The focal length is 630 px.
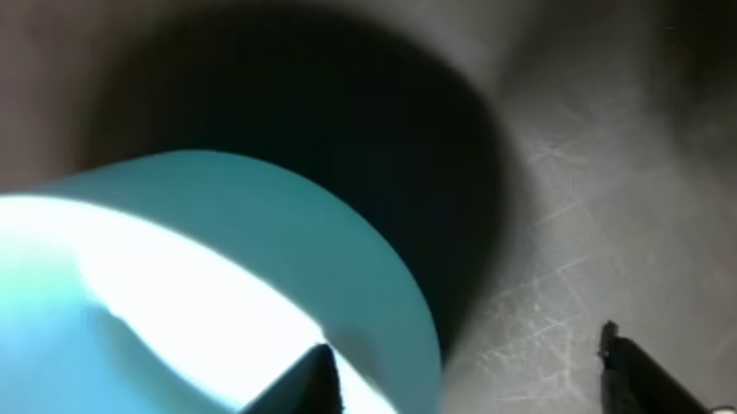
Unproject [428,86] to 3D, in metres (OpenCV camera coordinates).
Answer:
(0.012, -0.024, 0.124)

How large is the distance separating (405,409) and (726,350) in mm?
74

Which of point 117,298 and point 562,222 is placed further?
point 117,298

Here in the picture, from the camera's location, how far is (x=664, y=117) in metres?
0.111

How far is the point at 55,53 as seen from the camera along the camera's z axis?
15.2 centimetres

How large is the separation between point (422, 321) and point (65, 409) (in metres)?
0.092

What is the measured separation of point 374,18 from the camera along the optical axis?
122 millimetres

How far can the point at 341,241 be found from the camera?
12.5cm

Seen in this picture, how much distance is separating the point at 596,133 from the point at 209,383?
12.6cm

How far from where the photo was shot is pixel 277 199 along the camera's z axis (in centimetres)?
12.6

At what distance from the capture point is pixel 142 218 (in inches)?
4.07

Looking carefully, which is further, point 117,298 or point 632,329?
point 117,298

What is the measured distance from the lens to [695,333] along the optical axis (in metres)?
0.130

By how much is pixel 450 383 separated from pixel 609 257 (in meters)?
0.055

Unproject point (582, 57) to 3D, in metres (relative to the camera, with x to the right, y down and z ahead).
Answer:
(0.040, -0.028, 0.111)

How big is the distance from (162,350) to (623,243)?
0.414 feet

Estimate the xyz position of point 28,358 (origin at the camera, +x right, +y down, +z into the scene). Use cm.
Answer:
(-7.8, 3.5, 16.2)

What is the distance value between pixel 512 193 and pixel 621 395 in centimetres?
5.5

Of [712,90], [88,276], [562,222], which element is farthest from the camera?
[88,276]

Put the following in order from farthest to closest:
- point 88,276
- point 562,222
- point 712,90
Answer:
point 88,276 → point 562,222 → point 712,90

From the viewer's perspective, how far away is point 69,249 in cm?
16.7

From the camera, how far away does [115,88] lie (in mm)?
151
